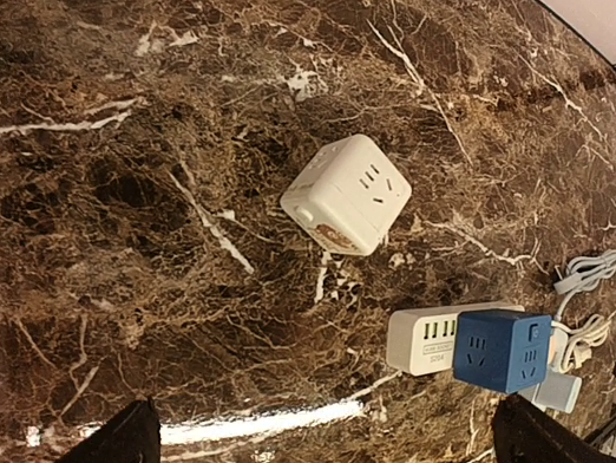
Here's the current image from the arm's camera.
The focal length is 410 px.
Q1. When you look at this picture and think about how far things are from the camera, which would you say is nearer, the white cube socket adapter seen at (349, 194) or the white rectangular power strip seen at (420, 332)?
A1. The white cube socket adapter.

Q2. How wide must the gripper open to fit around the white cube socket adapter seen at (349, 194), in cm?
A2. 7 cm.

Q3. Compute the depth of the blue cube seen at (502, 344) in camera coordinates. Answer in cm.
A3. 27 cm.

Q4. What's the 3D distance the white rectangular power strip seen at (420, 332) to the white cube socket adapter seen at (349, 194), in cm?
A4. 13 cm.

